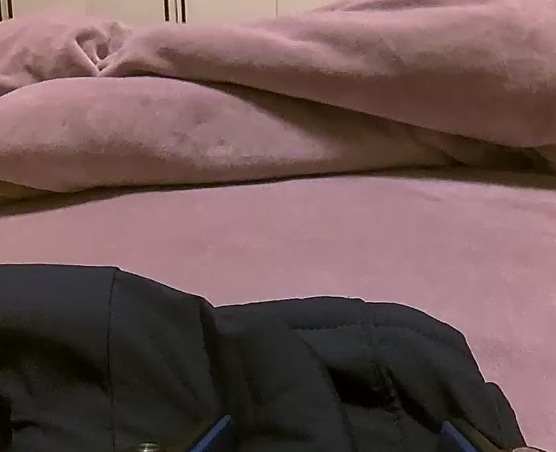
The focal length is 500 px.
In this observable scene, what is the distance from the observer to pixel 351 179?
45.2 centimetres

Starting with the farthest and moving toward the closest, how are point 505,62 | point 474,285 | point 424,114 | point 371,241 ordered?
point 424,114, point 505,62, point 371,241, point 474,285

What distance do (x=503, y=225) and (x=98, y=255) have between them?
12.05 inches

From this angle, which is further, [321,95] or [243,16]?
[243,16]

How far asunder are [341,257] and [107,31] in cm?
50.4

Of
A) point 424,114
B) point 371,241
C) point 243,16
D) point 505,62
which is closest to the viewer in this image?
point 371,241

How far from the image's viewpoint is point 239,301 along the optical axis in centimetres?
28.6

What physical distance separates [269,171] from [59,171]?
0.219 meters

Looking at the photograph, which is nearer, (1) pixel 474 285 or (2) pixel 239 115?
(1) pixel 474 285

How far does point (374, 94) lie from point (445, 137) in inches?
3.19

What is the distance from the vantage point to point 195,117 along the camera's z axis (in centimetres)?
46.7

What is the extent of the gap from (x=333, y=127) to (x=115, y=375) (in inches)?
14.41

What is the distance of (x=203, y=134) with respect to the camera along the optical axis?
18.30 inches

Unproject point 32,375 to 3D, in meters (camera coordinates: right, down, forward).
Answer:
(-0.076, 0.042, 0.134)

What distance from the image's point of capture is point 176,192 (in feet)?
1.546

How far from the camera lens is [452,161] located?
46.7 centimetres

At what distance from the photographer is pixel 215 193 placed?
0.454 metres

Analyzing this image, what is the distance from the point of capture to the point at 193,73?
1.581ft

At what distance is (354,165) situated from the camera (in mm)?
465

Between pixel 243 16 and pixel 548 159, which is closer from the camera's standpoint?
pixel 548 159

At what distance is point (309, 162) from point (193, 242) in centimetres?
14.8

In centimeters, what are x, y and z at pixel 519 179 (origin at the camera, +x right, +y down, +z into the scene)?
(22.2, -5.0, 42.5)

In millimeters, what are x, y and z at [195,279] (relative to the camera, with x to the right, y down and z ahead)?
(-53, 33, 317)
